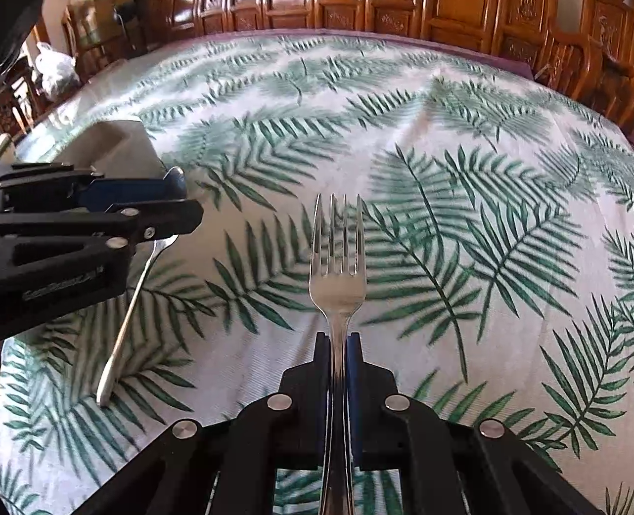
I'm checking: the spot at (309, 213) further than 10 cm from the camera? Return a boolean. True
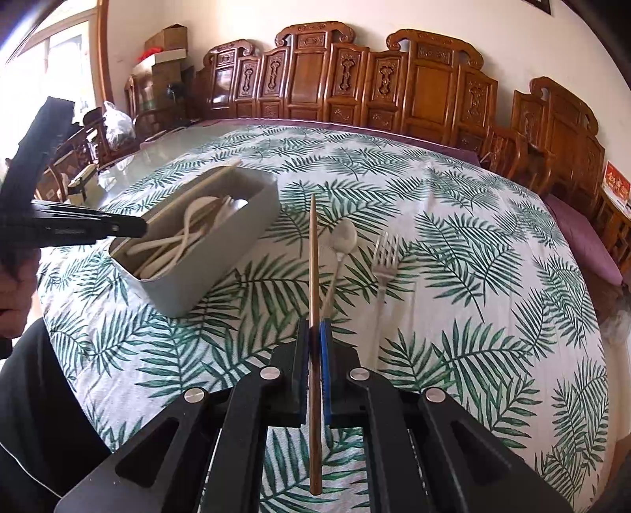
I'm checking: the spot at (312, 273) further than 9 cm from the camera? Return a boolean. True
